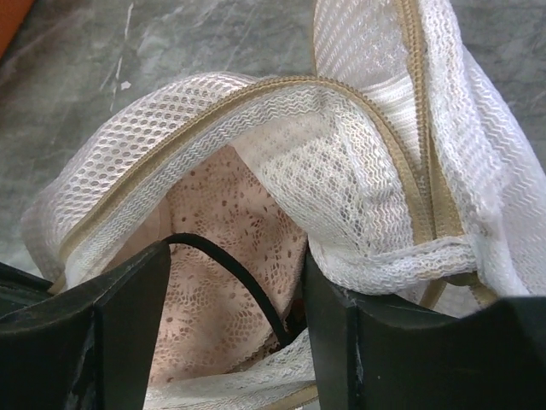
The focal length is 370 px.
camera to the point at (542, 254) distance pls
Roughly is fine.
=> 10 cm
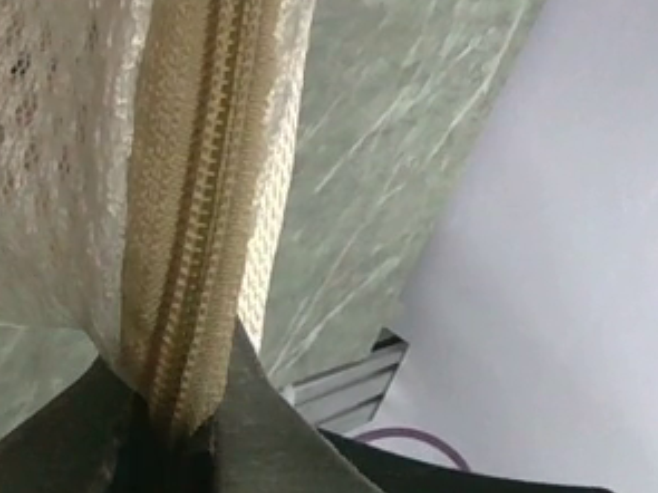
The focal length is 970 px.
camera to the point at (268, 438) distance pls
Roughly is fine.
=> 9 cm
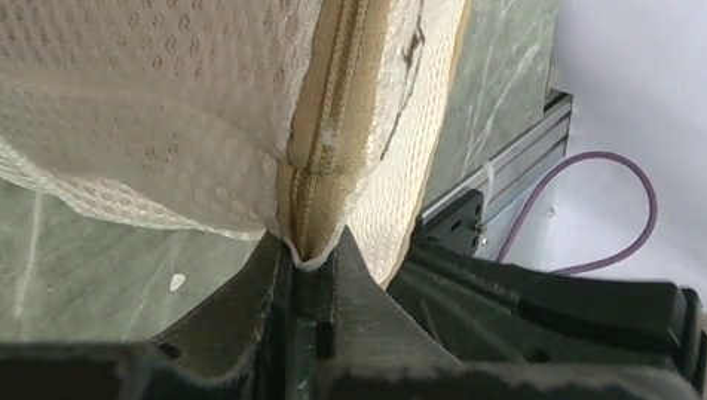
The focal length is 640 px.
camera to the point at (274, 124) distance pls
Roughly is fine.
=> 12 cm
